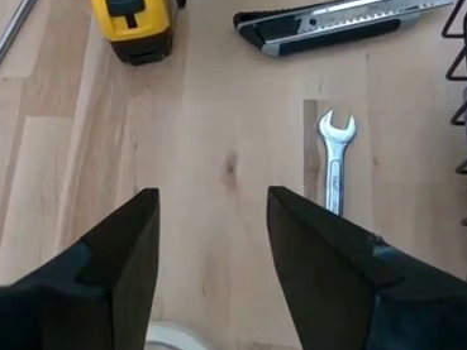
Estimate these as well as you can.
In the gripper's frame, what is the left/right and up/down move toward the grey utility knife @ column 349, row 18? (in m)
Move 0.115 m right and 0.030 m up.
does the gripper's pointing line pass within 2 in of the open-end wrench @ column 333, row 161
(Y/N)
N
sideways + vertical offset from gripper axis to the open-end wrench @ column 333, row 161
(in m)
Go 0.097 m right and 0.059 m down.
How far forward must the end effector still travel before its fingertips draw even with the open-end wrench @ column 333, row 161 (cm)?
Still 15.5 cm.
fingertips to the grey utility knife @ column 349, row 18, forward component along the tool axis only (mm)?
205 mm more.
